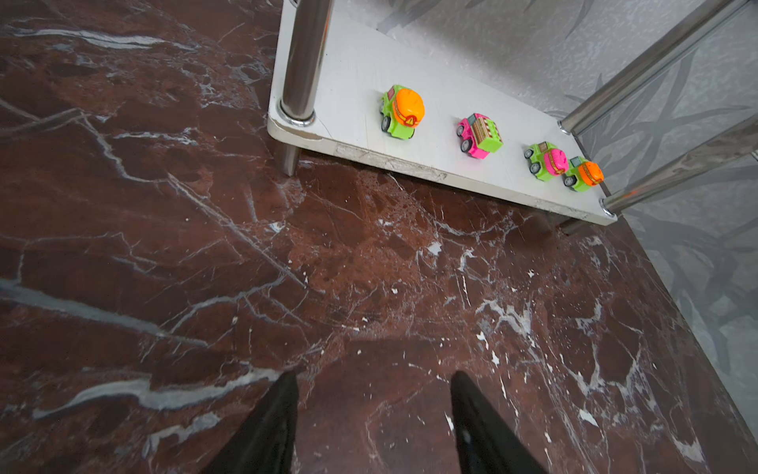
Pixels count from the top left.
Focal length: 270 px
Only counting the approach direction, the orange-and-green toy car seen at 401,107 is forward of the fingertip plane by 18.9 centimetres.
To be in line with the orange-and-green toy car seen at 401,107, the fingertips should slide 2.3 centimetres right.
